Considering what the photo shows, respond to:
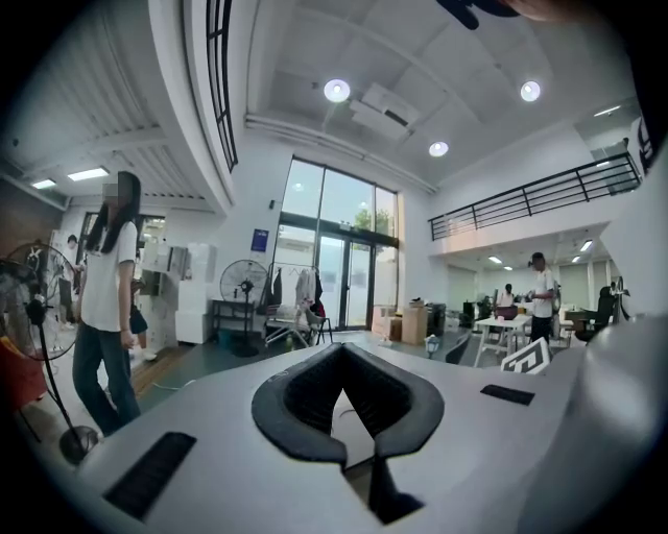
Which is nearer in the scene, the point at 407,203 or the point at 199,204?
the point at 199,204

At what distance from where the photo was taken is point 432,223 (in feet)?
16.578

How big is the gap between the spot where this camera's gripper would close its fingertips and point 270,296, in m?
3.276

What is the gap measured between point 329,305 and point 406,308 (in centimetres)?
187.3

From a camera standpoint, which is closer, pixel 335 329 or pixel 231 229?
pixel 231 229

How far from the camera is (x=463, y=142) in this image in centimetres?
308.4

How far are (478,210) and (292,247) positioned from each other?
5308 millimetres

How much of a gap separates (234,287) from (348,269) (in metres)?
2.729

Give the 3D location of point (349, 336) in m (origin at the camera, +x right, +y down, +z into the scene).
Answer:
(0.288, 1.686, 3.626)

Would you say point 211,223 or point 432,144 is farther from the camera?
point 432,144

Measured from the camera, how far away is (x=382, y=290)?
4486mm

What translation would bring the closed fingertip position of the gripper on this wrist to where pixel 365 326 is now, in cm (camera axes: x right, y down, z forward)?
(79.3, 163.4, 410.8)

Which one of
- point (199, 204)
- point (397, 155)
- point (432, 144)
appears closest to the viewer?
point (199, 204)

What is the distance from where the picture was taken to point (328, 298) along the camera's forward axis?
3.913 metres

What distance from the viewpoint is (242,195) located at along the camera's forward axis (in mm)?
3035

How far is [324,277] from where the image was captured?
3.924 meters

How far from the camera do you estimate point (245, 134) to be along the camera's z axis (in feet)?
10.015

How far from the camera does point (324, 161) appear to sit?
4.028m

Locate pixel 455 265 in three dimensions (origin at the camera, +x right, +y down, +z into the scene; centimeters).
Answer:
(460.3, -5.7, 530.7)

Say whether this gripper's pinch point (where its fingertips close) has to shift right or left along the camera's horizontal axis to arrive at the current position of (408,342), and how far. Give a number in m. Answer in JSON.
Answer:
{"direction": "right", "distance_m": 1.615}

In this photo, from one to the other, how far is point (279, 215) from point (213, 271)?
1.843m

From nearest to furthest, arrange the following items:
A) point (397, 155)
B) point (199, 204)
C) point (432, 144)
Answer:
point (199, 204) < point (432, 144) < point (397, 155)

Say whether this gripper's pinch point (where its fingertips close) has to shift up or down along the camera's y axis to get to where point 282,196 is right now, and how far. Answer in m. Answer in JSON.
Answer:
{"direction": "up", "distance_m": 1.704}

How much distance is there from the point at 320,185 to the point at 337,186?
1.679ft

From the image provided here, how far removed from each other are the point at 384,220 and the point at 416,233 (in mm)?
1159

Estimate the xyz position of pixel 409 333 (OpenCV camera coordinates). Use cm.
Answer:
(164.7, 151.4, 325.3)

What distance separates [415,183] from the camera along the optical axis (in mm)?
4744
